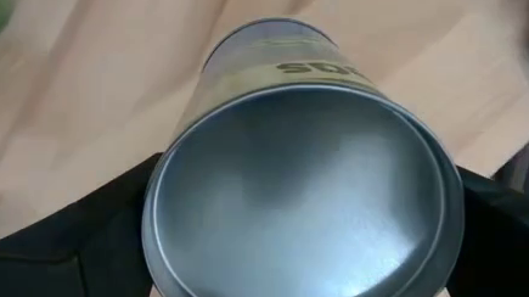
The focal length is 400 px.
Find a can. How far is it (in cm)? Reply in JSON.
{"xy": [303, 213], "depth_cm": 8.2}
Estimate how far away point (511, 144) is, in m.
0.334
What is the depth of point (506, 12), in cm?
52.6
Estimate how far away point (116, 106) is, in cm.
39.9
